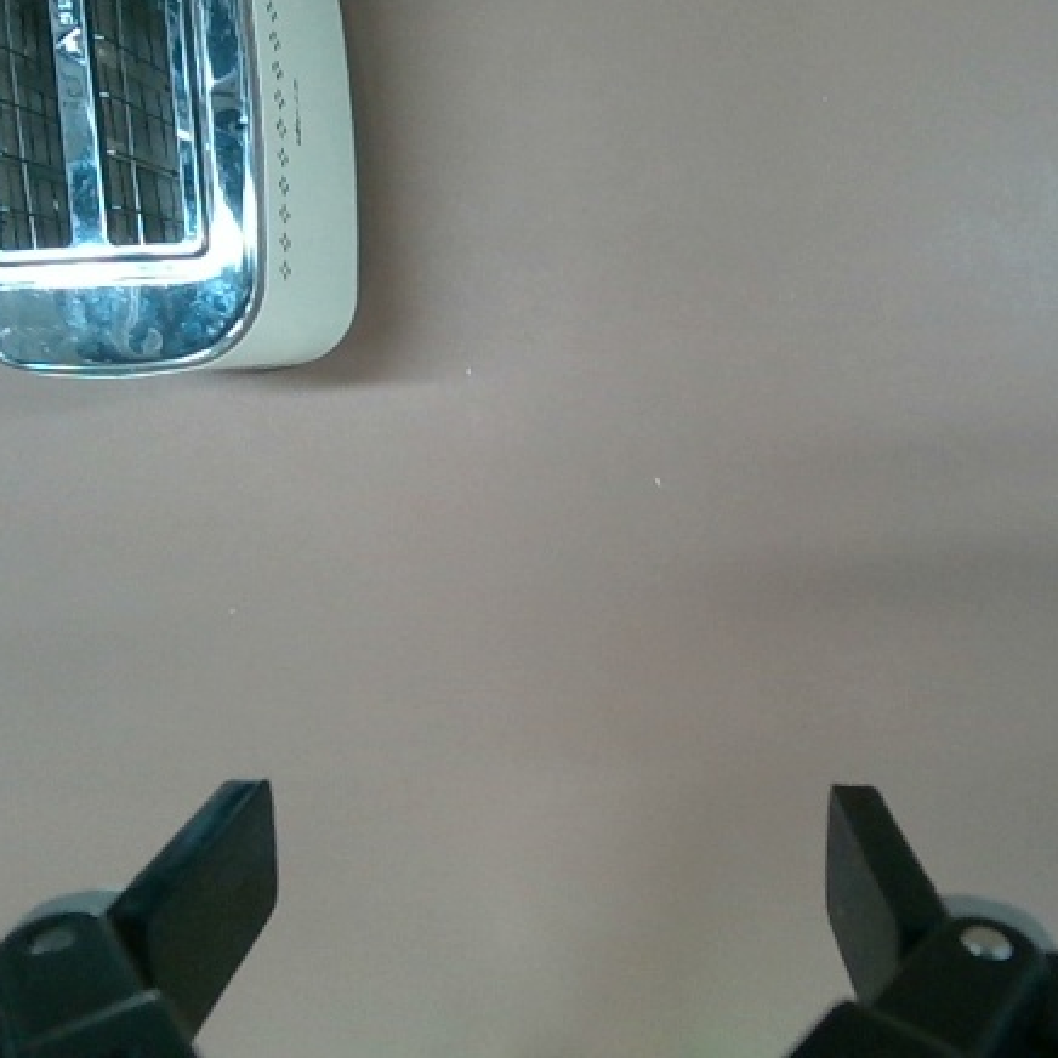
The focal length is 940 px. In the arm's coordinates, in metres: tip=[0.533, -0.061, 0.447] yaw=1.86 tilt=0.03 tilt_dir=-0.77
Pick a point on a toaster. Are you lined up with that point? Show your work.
Toaster: at (120, 134)
Where the gripper would land: (612, 511)
Offset right in the image ≈ -0.219 m
Offset up in the image ≈ 0.199 m
Image right, in the arm's axes = (cos(yaw), sin(yaw)) = (cos(1.86), sin(1.86)) = (-0.285, 0.958)
Image up, in the arm's axes = (-sin(yaw), cos(yaw)) = (-0.958, -0.285)
Move = offset right * image right + offset up * image up = -0.219 * (-0.285, 0.958) + 0.199 * (-0.958, -0.285) = (-0.128, -0.267) m
Goal = tip + move = (0.533, -0.061) + (-0.128, -0.267) = (0.405, -0.328) m
Distance to move = sqrt((-0.128)^2 + (-0.267)^2) = 0.296 m
Lined up (within 0.02 m)? 0.296 >= 0.02, so no
